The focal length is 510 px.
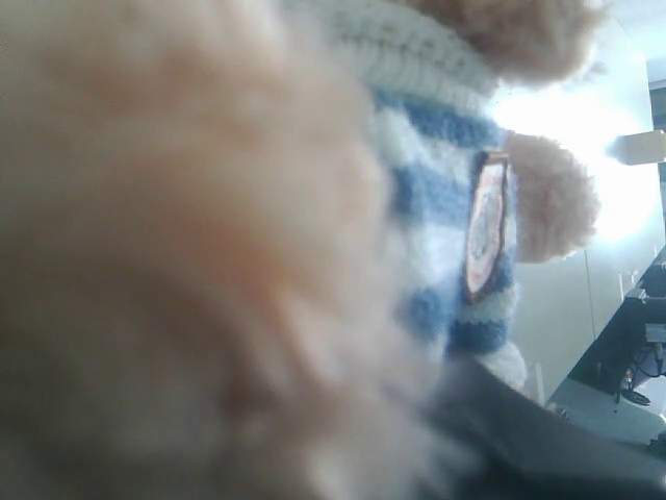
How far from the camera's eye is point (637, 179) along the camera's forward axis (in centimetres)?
123.9

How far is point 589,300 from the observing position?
0.781 m

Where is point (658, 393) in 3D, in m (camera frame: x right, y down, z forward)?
(0.702, 0.357, 1.111)

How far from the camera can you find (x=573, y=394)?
1069mm

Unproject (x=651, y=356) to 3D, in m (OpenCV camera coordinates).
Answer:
(0.637, 0.258, 1.027)

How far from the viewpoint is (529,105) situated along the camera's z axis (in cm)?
65.4

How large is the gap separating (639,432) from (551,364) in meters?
0.577

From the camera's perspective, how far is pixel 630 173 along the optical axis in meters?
1.171

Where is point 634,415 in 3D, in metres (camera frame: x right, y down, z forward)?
(0.628, 0.390, 1.071)

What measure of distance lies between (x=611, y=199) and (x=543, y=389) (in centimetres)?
53.6

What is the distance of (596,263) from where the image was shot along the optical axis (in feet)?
2.744

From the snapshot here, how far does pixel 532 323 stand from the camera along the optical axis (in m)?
0.584

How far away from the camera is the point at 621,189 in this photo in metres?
1.072

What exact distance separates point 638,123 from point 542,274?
3.164ft

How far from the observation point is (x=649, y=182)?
1.386 meters
